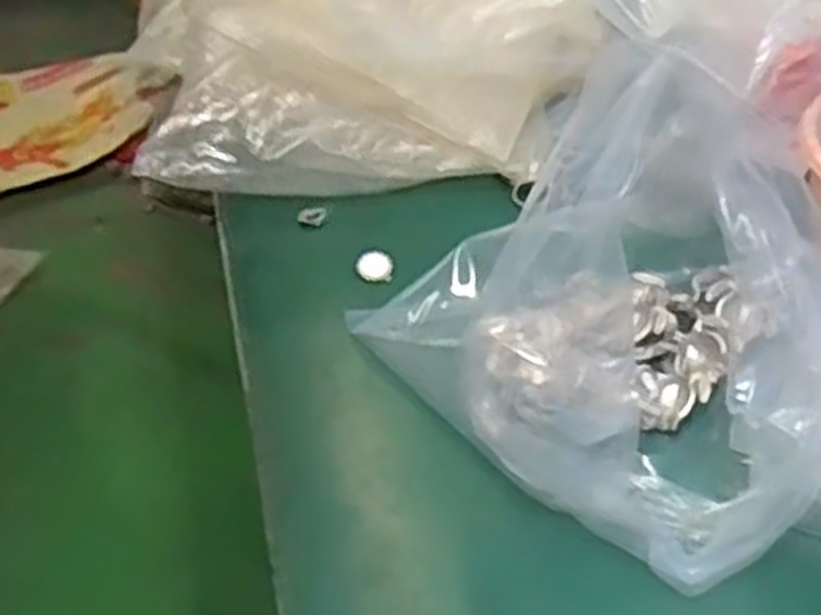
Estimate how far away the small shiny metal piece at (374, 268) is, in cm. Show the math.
Edge pixels: (354, 266), (393, 265)
Real size ≈ 2.4 cm
Apparent size = √((393 - 354)² + (266 - 265)²) = 39 px
Focal length ≈ 1000 px
Distance = focal length × real size / apparent size = 1000 × 2.4 / 39 = 61.5 cm
